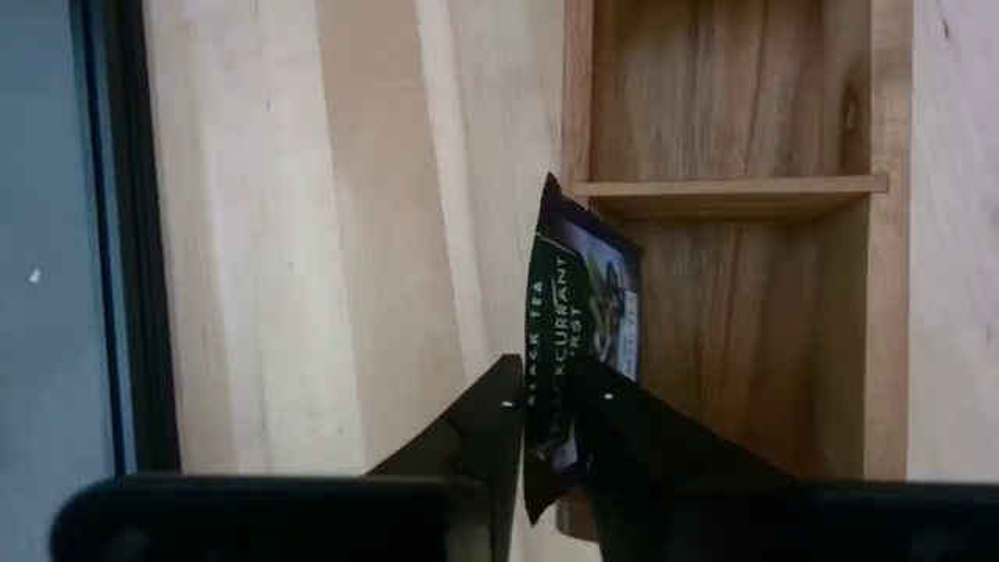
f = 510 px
Closer to the jaws, the dark sachet at (584, 275) or is it the wooden tray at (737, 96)?
A: the wooden tray
B: the dark sachet
B
